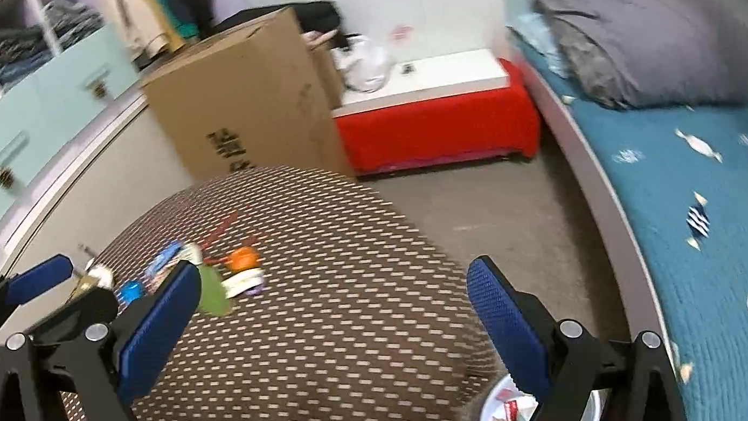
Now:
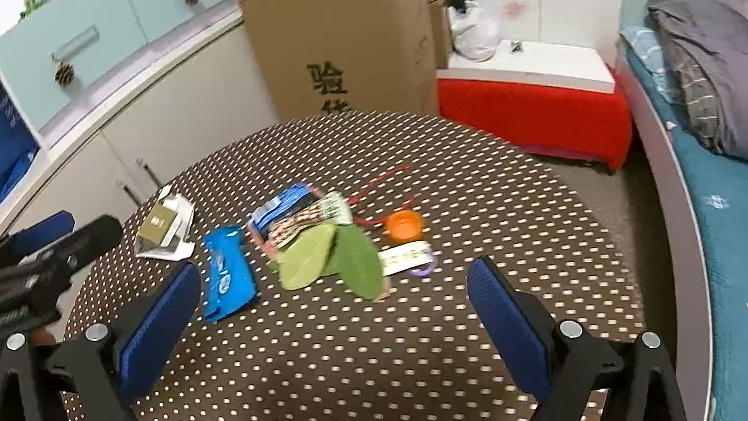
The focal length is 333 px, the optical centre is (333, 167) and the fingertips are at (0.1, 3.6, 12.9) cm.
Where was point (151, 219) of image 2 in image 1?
[82, 285]
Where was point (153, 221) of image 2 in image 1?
[84, 286]
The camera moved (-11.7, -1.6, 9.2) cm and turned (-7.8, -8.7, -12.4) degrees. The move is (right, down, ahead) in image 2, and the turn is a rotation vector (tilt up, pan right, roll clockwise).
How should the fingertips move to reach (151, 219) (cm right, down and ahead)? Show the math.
In image 1: (82, 285)
Lens distortion: too large to triangulate
Depth ≈ 30.9 cm
Right of the camera ≈ -19.2 cm
Down from the camera ≈ 5.5 cm
From the fingertips = (right, down, depth) − fingertips = (-19.2, 5.5, 30.9) − (0.1, 3.6, 12.9) = (-19.3, 1.9, 18.0) cm
Between the fingers? no
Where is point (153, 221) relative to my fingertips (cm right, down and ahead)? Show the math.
In image 1: (84, 286)
Lens distortion: too large to triangulate
Depth ≈ 30.9 cm
Right of the camera ≈ -18.9 cm
Down from the camera ≈ 5.7 cm
From the fingertips = (right, down, depth) − fingertips = (-18.9, 5.7, 30.9) − (0.1, 3.6, 12.9) = (-19.0, 2.1, 18.0) cm
Between the fingers? no
